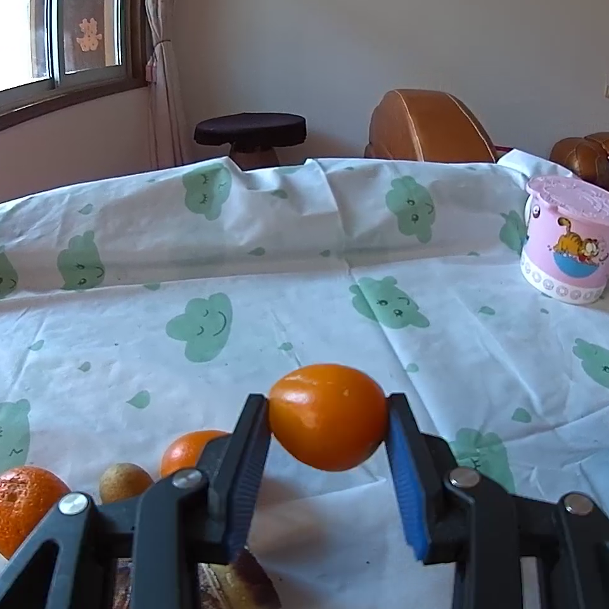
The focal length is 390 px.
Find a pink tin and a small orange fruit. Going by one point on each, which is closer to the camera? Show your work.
Pink tin: pixel (578, 226), depth ≈ 24.6 cm
Small orange fruit: pixel (328, 412), depth ≈ 10.8 cm
Depths: 10.8 < 24.6
Closer: small orange fruit
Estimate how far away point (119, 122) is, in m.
1.65
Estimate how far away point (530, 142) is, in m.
2.15
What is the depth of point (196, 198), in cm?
30.7
